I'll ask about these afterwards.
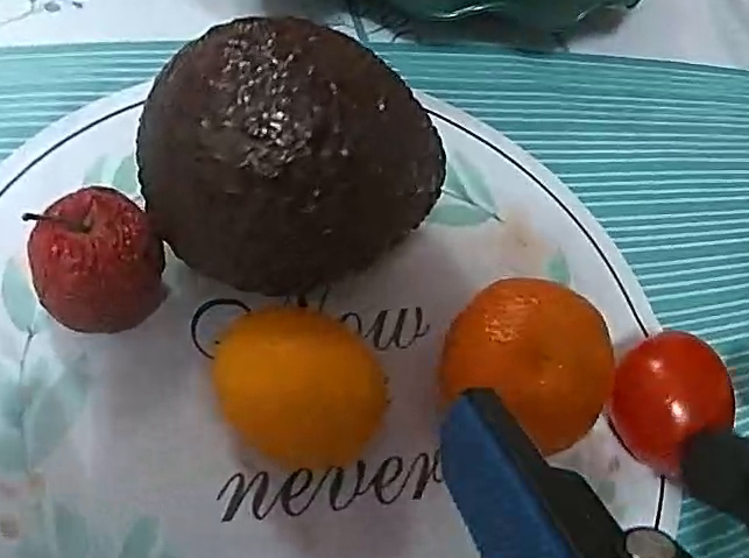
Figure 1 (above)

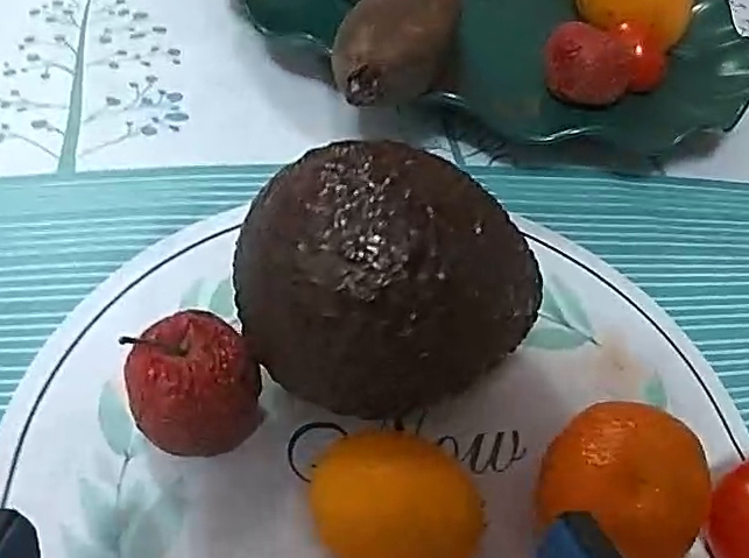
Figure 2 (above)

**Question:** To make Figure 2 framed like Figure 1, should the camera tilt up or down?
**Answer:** Down.

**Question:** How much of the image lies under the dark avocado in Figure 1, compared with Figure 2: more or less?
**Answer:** More.

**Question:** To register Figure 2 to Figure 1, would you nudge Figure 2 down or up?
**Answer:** Up.

